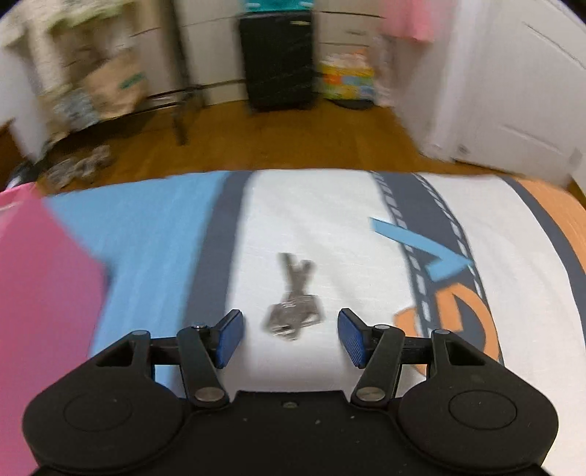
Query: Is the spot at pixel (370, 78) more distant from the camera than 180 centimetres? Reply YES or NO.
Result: NO
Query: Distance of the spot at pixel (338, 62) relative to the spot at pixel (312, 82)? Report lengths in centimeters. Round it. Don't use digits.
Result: twenty-two centimetres
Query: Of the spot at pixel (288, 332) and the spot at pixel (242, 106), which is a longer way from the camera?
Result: the spot at pixel (242, 106)
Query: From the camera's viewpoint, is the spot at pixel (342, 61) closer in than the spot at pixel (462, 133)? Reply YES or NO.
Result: NO
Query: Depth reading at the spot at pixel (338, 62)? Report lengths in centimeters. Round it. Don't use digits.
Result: one hundred twelve centimetres
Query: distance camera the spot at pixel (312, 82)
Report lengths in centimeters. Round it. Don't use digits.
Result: one hundred ten centimetres
